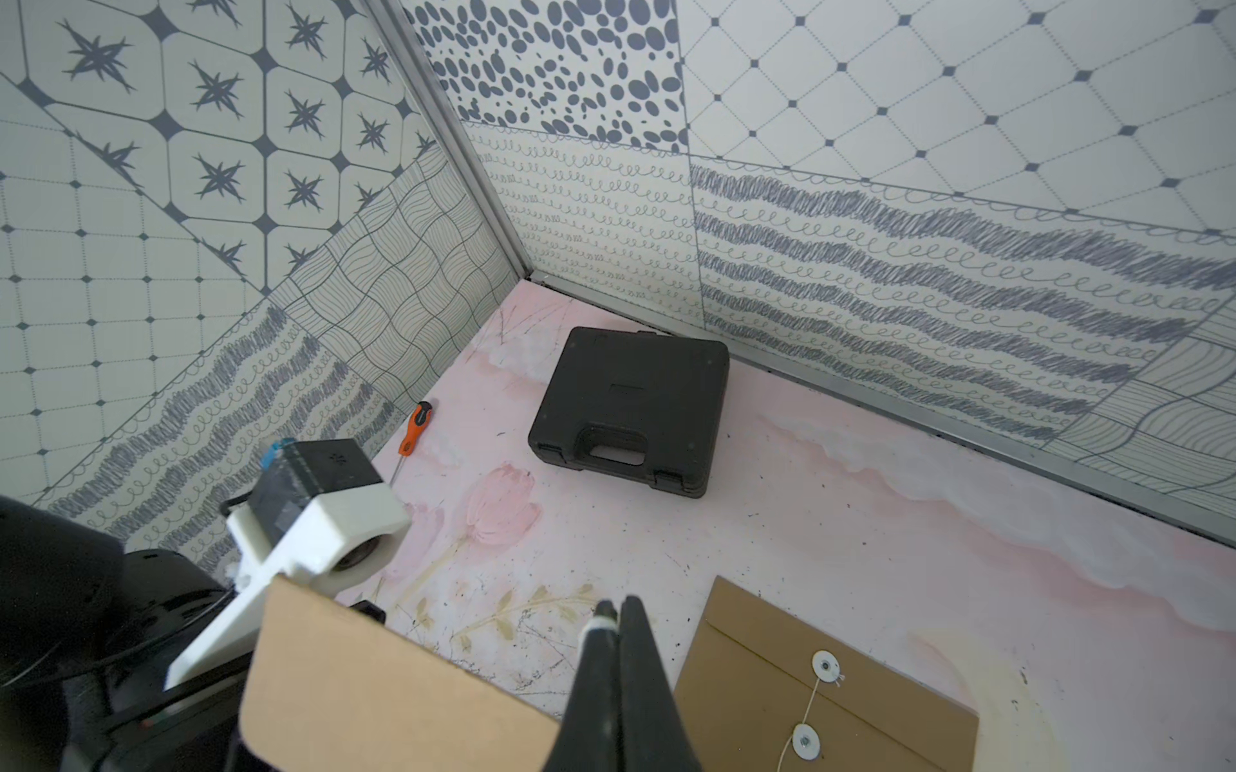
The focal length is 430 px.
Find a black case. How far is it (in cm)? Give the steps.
Pixel: (629, 408)
Endpoints: (547, 388), (719, 422)
Apparent size = √((719 − 547)² + (422 − 388)²) = 175 px
Real size ≈ 23.2 cm
Distance = focal length × real size / apparent size = 430 × 23.2 / 175 = 57.0 cm
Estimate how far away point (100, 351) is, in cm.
43.6
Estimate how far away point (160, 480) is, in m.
0.511
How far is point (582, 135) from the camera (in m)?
0.523
